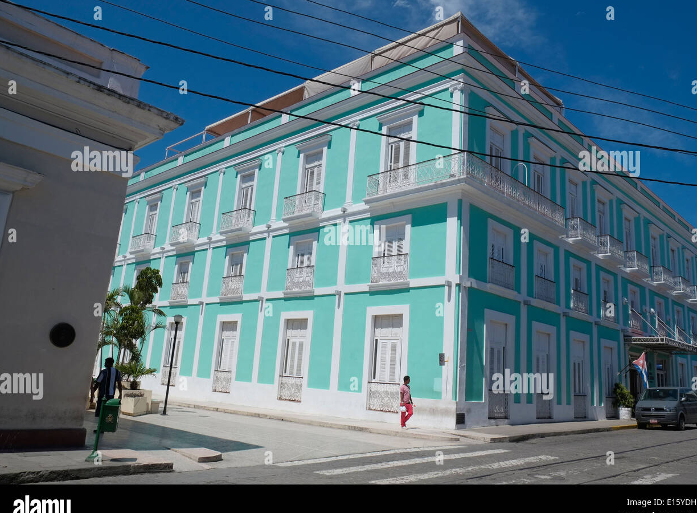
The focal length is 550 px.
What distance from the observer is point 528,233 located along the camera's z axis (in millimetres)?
19719

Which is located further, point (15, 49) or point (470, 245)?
point (470, 245)

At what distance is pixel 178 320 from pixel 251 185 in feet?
29.1

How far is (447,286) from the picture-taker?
53.0 ft

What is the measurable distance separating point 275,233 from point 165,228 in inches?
348

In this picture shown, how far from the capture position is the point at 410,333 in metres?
16.8

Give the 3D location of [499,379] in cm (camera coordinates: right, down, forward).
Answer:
(474, 388, 1728)

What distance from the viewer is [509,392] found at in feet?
57.8

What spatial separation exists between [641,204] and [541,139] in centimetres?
1149

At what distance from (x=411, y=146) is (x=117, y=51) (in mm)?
10819

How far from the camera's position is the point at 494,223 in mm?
17945

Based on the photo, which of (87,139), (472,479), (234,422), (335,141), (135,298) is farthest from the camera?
(335,141)

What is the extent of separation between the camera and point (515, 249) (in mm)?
18893

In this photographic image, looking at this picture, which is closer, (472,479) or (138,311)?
(472,479)

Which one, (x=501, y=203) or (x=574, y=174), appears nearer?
(x=501, y=203)

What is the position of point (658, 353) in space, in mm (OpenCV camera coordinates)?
(15915, 4983, 28094)

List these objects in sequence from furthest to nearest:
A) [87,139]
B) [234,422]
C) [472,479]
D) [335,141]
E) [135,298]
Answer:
[335,141] → [135,298] → [234,422] → [87,139] → [472,479]

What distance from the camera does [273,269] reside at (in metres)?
21.8

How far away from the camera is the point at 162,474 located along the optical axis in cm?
741

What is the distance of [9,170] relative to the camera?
8.10m

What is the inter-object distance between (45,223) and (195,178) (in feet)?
62.5

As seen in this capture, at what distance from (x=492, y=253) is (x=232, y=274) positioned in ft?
37.3

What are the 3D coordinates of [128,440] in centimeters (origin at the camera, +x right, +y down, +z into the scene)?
(-396, 331, 994)
